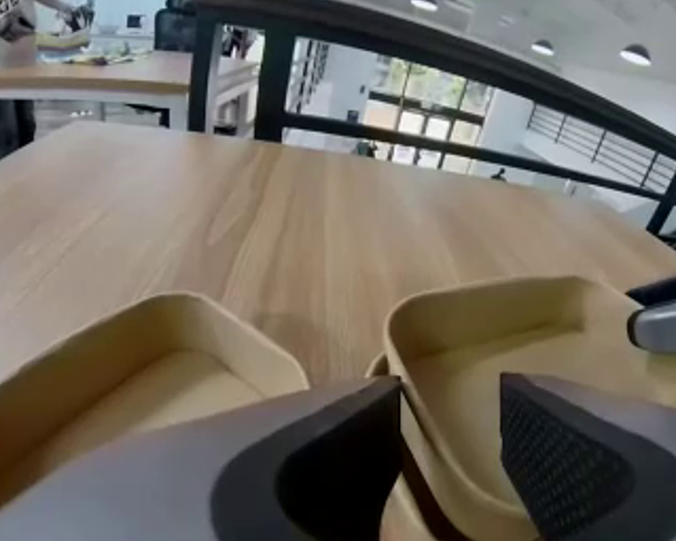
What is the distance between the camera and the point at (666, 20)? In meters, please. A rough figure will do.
about 2.4 metres
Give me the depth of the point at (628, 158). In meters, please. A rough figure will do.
about 3.8 metres
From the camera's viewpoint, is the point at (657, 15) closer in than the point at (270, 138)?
no
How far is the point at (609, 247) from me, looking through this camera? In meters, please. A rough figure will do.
about 0.4 metres
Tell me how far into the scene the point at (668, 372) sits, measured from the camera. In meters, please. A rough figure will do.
about 0.1 metres
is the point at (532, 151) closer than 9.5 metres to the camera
yes
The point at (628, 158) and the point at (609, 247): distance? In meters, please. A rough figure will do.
about 6.0 metres
